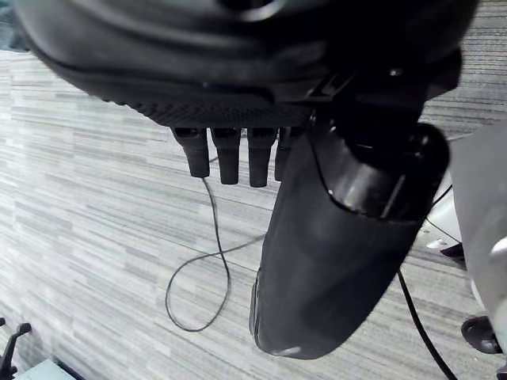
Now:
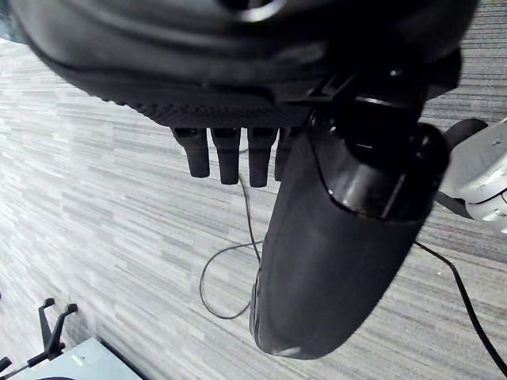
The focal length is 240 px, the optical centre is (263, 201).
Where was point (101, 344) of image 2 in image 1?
[58, 366]
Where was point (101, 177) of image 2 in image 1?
[58, 186]
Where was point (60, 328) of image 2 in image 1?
[11, 351]
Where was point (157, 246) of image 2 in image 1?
[120, 258]
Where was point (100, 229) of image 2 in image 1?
[57, 241]
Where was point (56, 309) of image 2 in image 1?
[7, 330]
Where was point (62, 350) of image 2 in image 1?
[14, 374]
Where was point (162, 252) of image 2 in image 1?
[125, 265]
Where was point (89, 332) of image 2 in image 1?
[45, 353]
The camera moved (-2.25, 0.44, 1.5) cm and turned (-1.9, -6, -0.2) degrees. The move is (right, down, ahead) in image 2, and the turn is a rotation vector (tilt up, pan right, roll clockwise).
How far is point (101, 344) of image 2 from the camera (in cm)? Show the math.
Same point in image 1: (58, 366)
Lens distortion: small
With the camera's turn undone = (58, 366) rotated by (1.9, 6, 0.2) degrees = (101, 342)
Disparity in y = 342 − 344 = -2 px, too small to triangulate
Depth ≈ 140.7 cm
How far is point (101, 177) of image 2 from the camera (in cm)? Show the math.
Same point in image 1: (58, 186)
Lens distortion: small
With the camera's turn undone = (58, 186) rotated by (1.9, 6, 0.2) degrees = (98, 179)
Disparity in x = 98 − 101 = -3 px, too small to triangulate
Depth ≈ 115.0 cm
